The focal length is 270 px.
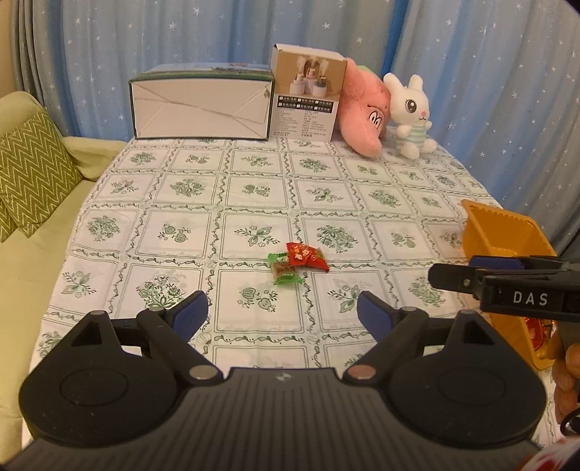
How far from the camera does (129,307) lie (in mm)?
234

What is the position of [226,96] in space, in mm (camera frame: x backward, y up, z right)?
(-447, 244, -104)

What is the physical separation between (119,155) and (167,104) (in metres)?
0.131

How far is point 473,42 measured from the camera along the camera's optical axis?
53.1 cm

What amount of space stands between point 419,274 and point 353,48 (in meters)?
0.601

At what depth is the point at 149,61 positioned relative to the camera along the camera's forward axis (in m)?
0.711

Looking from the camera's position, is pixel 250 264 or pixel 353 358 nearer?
pixel 353 358

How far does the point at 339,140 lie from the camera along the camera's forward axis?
0.567 metres

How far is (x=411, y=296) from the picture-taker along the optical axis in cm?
28.8

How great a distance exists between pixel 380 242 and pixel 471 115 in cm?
73.4

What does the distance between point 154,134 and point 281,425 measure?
546 millimetres

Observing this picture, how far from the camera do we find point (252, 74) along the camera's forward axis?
450 mm

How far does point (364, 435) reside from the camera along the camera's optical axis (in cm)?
4.0

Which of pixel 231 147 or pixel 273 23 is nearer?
pixel 231 147

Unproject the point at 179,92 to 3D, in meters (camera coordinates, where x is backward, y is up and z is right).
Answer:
(-0.430, 0.252, -0.192)

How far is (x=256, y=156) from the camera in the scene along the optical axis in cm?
46.6

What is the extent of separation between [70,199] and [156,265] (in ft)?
2.874

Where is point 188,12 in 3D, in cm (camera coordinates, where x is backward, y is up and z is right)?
(-58.6, 65.5, -28.6)

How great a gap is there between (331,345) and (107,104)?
1156mm

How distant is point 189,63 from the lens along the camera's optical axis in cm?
53.0

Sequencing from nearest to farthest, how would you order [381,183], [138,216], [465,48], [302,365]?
[302,365], [138,216], [381,183], [465,48]

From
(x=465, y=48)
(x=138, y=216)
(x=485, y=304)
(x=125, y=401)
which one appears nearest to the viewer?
(x=125, y=401)

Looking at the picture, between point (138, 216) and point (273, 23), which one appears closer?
point (138, 216)
